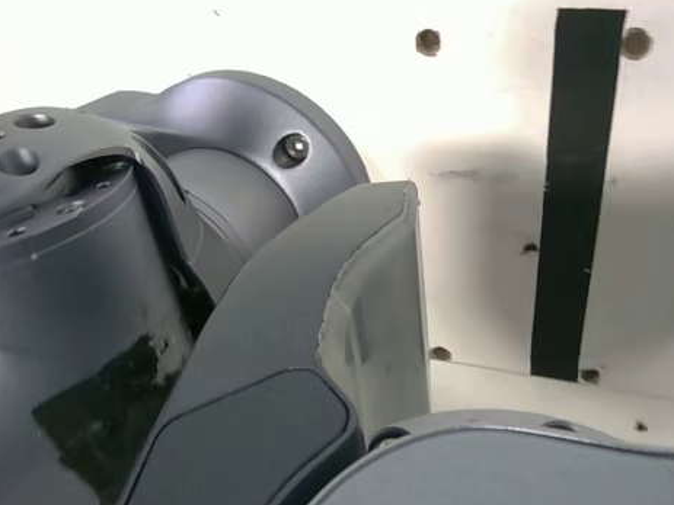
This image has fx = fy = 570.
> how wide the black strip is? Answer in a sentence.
The black strip is approximately 1.9 centimeters in width.
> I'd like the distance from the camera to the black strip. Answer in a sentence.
The image puts the black strip at a depth of 17.3 centimeters.
